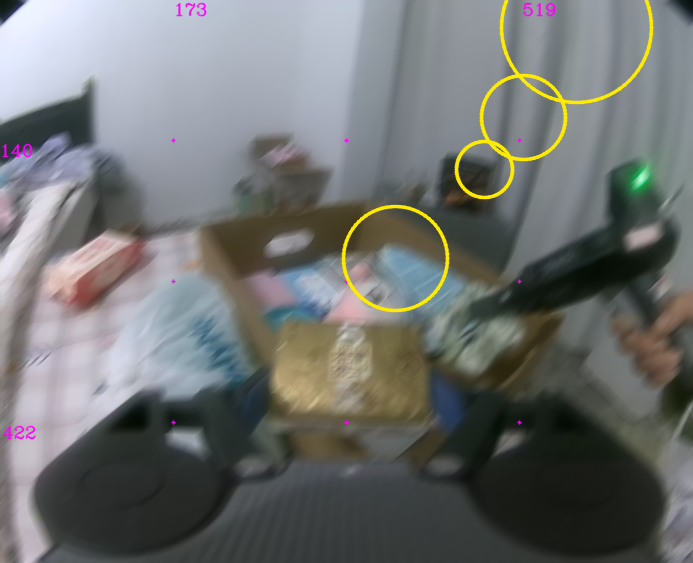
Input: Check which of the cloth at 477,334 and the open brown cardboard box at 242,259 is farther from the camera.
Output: open brown cardboard box
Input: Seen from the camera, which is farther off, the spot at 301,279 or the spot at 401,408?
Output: spot at 301,279
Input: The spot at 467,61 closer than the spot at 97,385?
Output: no
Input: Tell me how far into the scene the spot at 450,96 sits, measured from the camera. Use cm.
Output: 132.1
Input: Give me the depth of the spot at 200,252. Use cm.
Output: 39.5
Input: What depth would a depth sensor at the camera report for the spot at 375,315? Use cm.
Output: 35.9
